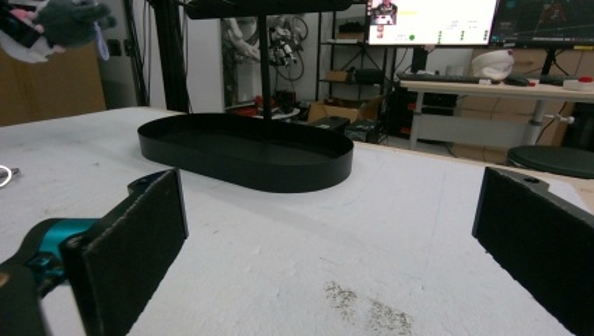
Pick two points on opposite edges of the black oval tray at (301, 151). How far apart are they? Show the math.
True size ≈ 25.4 cm
Opposite edges: (139, 136), (350, 167)
Apparent size = √((350 - 139)² + (167 - 136)²) = 213 px
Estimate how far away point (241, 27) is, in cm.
285.0
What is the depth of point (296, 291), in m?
0.18
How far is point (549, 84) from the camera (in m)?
1.31
